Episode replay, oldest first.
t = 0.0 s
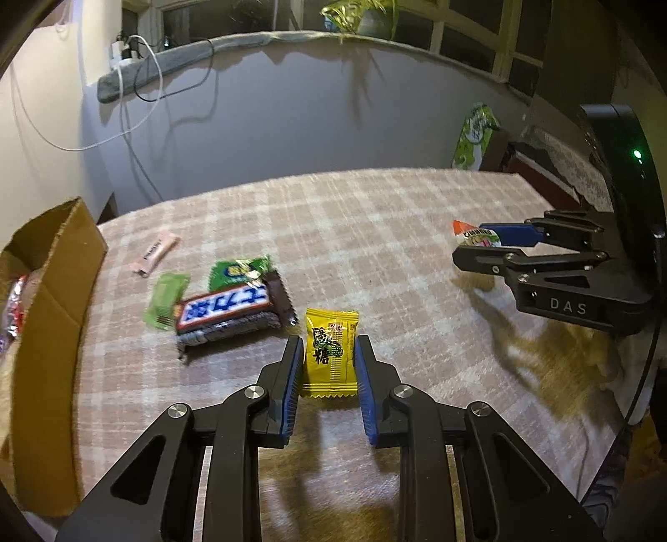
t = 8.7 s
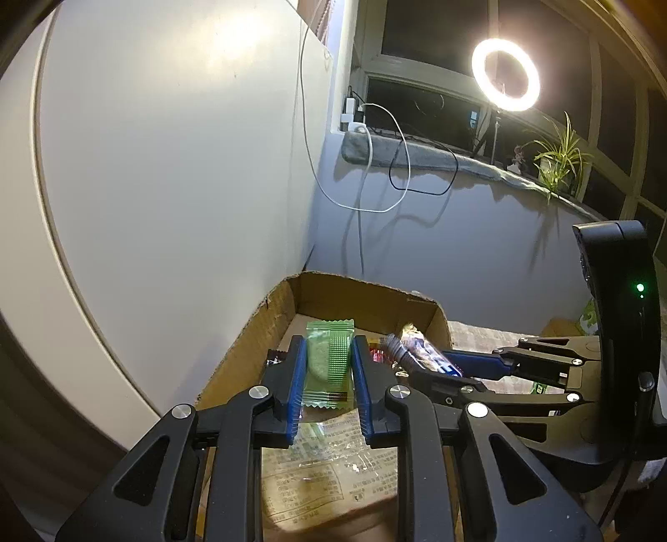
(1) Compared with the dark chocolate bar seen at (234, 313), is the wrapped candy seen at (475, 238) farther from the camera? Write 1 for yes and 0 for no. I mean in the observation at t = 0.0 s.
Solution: 1
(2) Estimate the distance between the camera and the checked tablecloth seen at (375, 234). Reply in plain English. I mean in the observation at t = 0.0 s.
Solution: The camera is 21.2cm from the checked tablecloth seen at (375, 234).
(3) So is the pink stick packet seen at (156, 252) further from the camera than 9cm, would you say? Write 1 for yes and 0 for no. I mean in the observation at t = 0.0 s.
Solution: 1
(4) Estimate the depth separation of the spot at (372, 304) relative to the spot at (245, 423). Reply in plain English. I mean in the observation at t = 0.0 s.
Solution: It's 10.5cm farther away.
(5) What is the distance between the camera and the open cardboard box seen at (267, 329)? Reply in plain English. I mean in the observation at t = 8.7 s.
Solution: 23.3cm.
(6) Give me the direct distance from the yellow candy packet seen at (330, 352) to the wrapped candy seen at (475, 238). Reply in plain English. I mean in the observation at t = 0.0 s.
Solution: Close to 13.2cm.
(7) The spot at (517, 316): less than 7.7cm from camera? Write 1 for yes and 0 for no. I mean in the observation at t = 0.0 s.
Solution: 0
